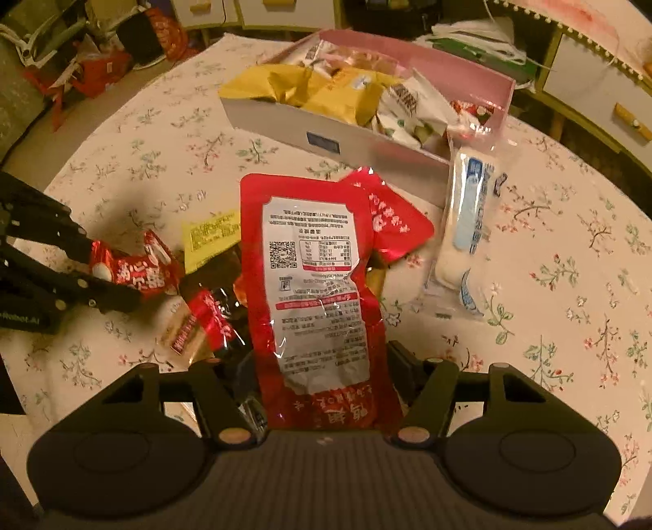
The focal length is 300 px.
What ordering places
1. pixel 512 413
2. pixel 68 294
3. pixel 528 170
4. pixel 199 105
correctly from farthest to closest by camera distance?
pixel 199 105 → pixel 528 170 → pixel 68 294 → pixel 512 413

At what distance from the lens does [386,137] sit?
191mm

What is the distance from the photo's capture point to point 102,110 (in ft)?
3.324

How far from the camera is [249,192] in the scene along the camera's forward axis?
128mm

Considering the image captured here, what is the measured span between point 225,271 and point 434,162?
152 mm

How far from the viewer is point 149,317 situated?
0.201 m

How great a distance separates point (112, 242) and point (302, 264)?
21.8 cm

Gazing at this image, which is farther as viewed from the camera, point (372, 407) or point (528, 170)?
point (528, 170)

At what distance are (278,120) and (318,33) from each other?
7.56 inches

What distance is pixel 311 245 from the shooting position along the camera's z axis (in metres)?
0.140

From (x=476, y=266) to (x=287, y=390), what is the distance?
12.3 centimetres

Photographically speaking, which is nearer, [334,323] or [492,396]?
[492,396]

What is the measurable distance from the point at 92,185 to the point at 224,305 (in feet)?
0.895

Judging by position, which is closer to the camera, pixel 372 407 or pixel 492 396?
pixel 492 396

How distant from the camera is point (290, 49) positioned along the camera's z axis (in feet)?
0.911

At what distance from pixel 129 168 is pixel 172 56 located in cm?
134.0

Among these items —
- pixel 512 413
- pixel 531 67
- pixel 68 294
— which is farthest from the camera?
pixel 531 67

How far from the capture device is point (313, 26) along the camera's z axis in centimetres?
64.3

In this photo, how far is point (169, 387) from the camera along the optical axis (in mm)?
73

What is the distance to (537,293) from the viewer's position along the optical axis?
18.1cm

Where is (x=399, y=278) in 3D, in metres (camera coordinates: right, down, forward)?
(0.050, 0.001, 0.195)

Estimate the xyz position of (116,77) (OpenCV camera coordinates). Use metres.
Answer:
(-1.164, -1.120, 1.122)

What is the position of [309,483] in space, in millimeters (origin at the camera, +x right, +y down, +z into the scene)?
(-2, 33, 41)
